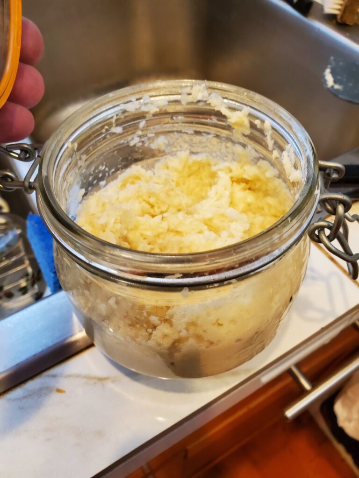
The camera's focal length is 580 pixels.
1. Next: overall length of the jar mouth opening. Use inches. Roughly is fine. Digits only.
4
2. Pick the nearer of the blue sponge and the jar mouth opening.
jar mouth opening
